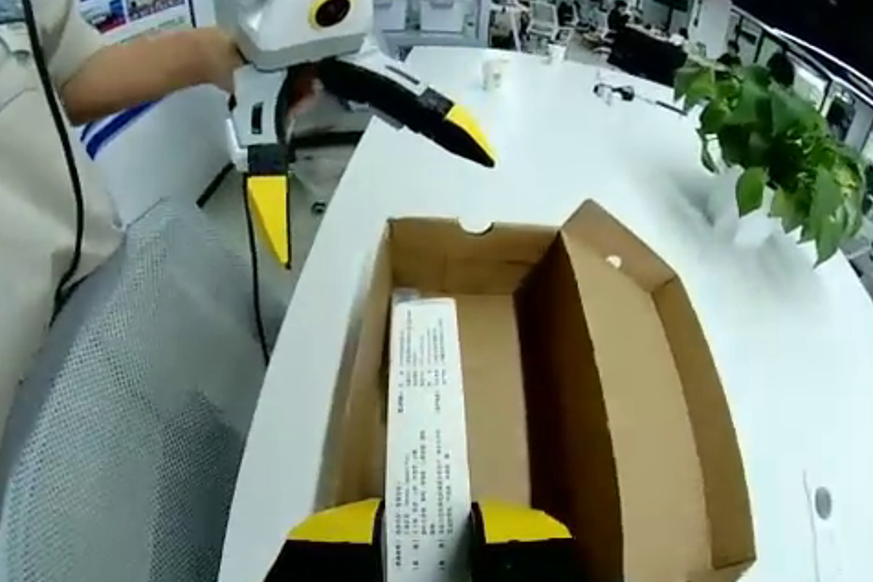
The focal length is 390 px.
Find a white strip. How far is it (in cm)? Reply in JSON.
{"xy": [430, 494], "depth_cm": 11.5}
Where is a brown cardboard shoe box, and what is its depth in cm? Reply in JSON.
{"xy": [600, 426], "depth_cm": 21.6}
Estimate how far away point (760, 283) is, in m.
0.43
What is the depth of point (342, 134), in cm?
218.9
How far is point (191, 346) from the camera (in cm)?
29.4
